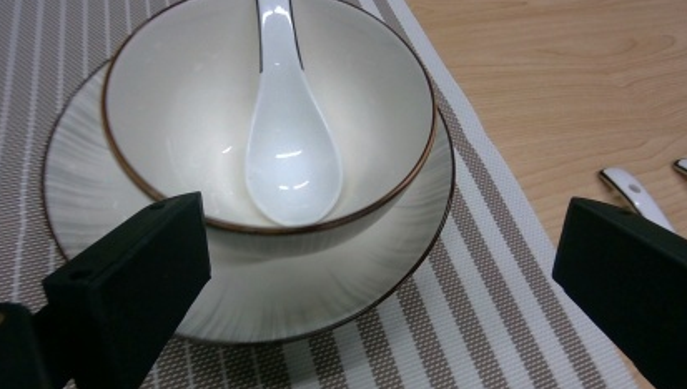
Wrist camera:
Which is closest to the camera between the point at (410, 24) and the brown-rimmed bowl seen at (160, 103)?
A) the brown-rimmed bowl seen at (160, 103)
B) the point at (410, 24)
A
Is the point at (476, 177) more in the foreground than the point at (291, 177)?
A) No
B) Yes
A
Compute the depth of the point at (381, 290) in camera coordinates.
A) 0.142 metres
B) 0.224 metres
A
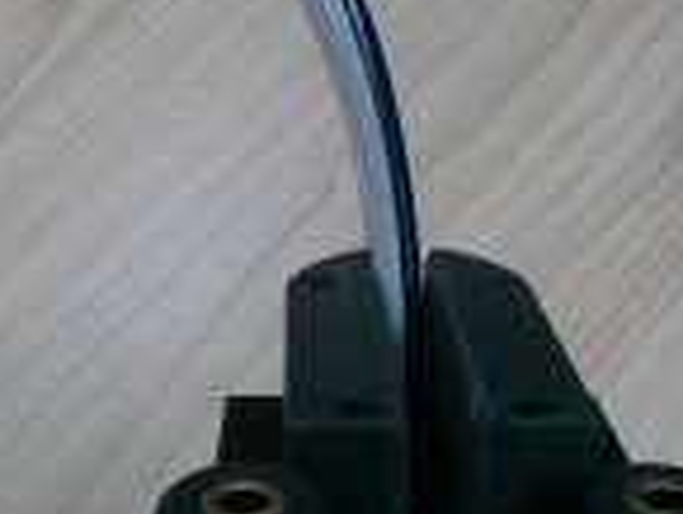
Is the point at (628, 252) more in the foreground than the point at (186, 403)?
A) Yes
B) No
B
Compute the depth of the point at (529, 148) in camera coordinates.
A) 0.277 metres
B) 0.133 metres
A
